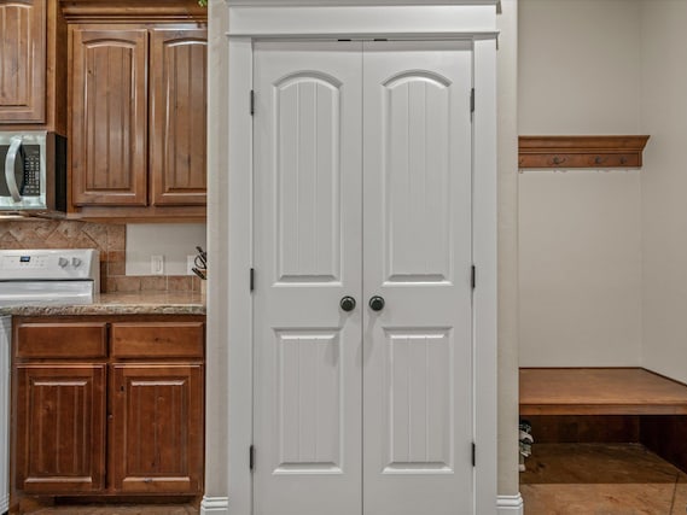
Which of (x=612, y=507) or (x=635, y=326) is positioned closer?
(x=612, y=507)

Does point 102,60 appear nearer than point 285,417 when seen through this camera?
No

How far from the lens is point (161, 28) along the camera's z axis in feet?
9.64

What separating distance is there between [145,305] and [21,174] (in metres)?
1.01

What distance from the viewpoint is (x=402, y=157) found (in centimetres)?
232

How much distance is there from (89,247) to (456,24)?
2393 millimetres

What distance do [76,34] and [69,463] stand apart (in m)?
2.16

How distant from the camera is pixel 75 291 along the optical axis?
123 inches

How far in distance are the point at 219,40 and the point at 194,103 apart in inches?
23.2

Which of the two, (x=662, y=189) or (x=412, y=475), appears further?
(x=662, y=189)

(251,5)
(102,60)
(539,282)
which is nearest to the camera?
(251,5)

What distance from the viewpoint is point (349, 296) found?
232 cm

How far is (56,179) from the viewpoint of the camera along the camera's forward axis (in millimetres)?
2902

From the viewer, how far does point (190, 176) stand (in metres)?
2.95

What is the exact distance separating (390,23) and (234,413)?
175cm

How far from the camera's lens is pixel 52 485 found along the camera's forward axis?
2.54 m

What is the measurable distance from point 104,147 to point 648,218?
319 centimetres

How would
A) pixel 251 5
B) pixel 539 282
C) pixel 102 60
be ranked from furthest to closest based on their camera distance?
pixel 539 282 → pixel 102 60 → pixel 251 5

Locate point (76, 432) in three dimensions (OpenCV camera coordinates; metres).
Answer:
(-1.20, 0.79, 2.54)

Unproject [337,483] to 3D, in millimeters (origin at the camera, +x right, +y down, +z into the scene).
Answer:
(-25, 950, 2339)

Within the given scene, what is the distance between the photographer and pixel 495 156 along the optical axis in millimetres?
2299

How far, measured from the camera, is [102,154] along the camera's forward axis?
9.70 feet

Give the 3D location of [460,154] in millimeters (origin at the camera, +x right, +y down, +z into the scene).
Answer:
(489, -428, 2305)
